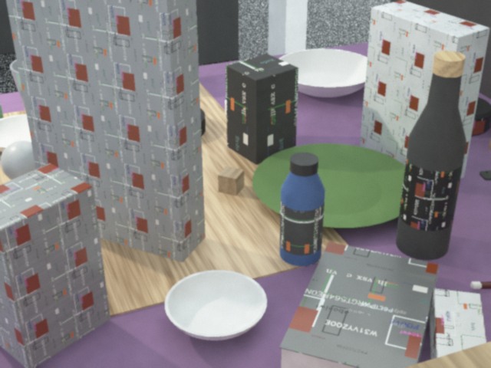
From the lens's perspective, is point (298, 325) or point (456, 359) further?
point (298, 325)

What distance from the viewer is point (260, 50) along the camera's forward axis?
10.890ft

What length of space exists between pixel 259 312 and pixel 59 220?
0.706 feet

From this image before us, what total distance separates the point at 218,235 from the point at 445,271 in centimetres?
26.1

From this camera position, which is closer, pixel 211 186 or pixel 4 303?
pixel 4 303

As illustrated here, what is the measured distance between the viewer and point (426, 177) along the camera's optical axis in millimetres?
756

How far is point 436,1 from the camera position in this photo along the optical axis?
127.6cm

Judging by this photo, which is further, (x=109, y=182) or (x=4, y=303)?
(x=109, y=182)

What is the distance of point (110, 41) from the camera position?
0.699m

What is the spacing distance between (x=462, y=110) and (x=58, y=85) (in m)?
0.491

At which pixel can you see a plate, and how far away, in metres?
(345, 180), 0.948 metres

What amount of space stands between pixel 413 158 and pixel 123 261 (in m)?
0.337

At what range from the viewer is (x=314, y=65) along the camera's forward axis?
1.280m

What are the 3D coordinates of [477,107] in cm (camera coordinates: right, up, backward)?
(34.9, 11.5, -107.5)

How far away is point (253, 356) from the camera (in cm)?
67.9

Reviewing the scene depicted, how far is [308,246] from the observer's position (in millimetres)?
782

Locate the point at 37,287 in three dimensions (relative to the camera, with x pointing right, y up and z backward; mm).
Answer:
(-184, -91, -631)

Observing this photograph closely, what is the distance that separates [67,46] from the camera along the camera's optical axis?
0.726 m
